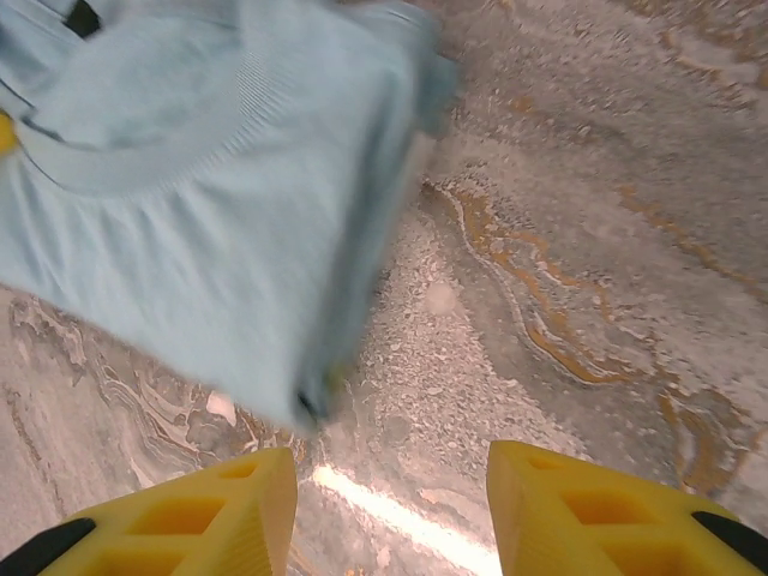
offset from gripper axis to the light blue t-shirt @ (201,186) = Left 7.2 cm / up 3.0 cm.
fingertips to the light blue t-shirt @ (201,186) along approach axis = 11.2 cm.
